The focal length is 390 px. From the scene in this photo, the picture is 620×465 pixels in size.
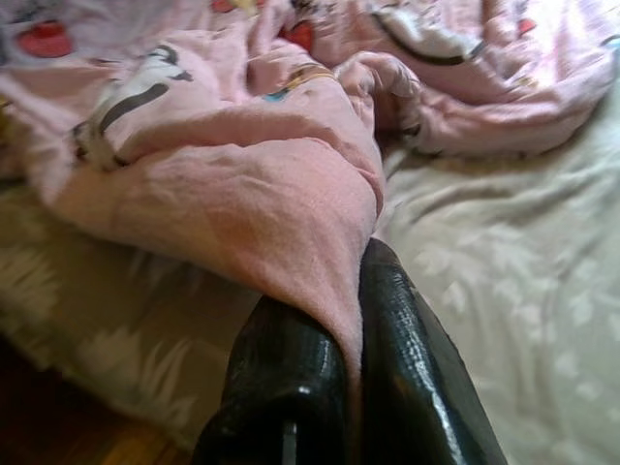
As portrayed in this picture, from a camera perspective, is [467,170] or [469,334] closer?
[469,334]

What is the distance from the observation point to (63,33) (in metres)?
0.52

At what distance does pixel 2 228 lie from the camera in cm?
37.8

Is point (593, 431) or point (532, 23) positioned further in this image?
point (532, 23)

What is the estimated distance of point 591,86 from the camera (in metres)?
0.50

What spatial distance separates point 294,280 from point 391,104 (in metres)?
0.44

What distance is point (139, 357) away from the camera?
343 mm

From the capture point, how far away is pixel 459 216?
430mm

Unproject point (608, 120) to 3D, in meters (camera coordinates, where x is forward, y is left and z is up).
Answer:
(0.555, -0.438, 0.156)

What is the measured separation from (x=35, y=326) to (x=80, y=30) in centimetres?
39.9

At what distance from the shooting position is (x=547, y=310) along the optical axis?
372 millimetres

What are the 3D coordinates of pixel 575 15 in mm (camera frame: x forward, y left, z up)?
(661, -464, 366)

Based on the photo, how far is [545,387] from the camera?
12.90 inches

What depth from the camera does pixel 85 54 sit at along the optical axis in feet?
1.69

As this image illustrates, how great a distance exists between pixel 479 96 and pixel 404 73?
0.395ft

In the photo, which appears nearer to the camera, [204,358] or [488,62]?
[204,358]

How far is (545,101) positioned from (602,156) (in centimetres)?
11.7
